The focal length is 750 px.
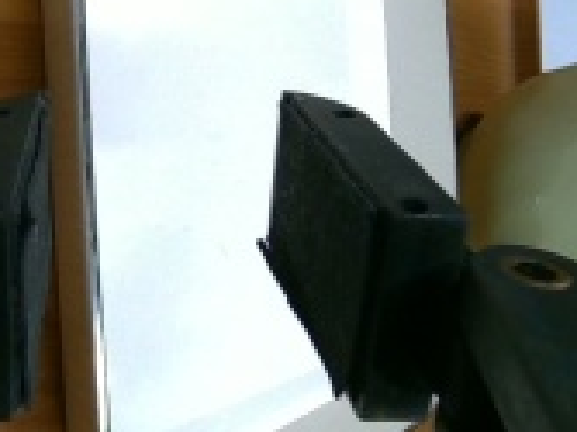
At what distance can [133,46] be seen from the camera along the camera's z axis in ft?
0.50

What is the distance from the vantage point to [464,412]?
0.267 feet

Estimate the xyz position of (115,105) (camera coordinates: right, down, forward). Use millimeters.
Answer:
(-35, -23, 150)

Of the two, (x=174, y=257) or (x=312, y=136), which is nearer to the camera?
(x=312, y=136)

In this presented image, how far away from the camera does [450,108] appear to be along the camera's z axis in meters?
0.26

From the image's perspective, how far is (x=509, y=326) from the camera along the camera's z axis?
7.2cm

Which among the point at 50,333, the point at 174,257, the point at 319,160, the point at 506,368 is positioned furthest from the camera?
the point at 174,257

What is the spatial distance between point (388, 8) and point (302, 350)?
11.0 cm

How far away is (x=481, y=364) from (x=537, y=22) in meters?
0.30

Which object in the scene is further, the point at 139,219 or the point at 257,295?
the point at 257,295

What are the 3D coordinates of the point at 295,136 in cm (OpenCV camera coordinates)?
(0.1, -1.1, 10.4)

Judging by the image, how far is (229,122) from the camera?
0.598ft

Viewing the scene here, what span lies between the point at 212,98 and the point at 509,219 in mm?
117

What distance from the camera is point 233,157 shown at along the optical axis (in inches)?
7.26

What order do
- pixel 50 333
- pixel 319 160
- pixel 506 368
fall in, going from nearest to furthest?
pixel 506 368
pixel 319 160
pixel 50 333

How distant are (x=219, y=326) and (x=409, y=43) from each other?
0.12m

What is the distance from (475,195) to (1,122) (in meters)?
0.20

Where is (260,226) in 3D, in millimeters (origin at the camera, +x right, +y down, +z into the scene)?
(-8, 3, 195)

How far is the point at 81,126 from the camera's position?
128 mm

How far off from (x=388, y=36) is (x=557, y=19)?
0.680 ft

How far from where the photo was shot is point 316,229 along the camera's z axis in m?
0.10

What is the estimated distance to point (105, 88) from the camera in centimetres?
14.7

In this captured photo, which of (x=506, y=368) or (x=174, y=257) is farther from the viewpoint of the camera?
(x=174, y=257)
